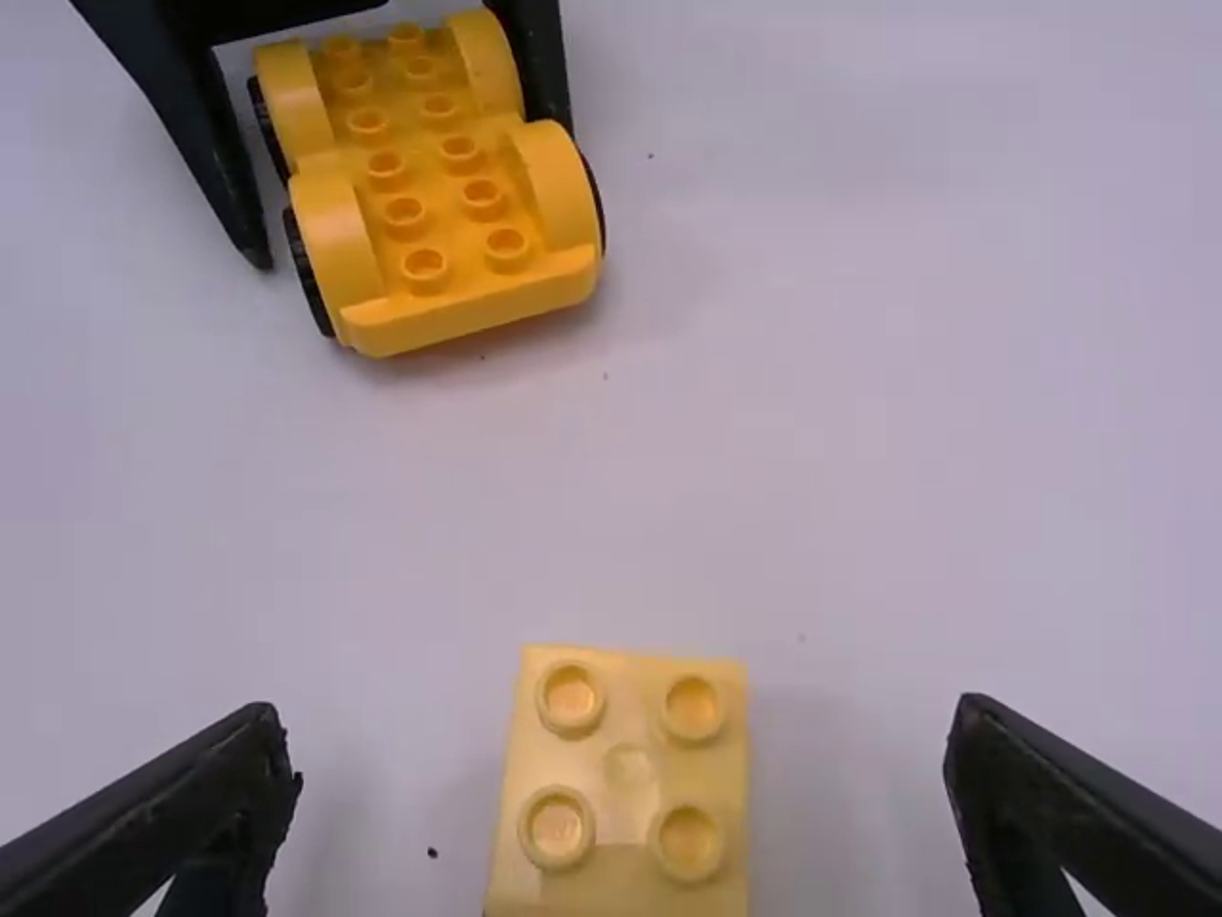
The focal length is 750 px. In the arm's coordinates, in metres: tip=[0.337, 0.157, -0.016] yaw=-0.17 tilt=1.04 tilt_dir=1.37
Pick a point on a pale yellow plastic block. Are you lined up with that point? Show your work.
Pale yellow plastic block: at (631, 767)
Spot straight below the gripper: (617, 750)
Gap right in the picture ≈ 0.002 m
Gap up in the picture ≈ -0.003 m
Picture right, in the arm's axes = (cos(yaw), sin(yaw)) = (cos(-0.17), sin(-0.17)) = (0.986, -0.169)
Picture up, in the arm's axes = (-sin(yaw), cos(yaw)) = (0.169, 0.986)
Move = gap right × picture right + gap up × picture up = 0.002 × (0.986, -0.169) + (-0.003) × (0.169, 0.986) = (0.001, -0.003) m
Goal = tip + move = (0.337, 0.157) + (0.001, -0.003) = (0.338, 0.154) m
Length of the move = √(0.001² + (-0.003)²) = 0.003 m
Lined up (within 0.02 m)? 0.003 < 0.02, so yes
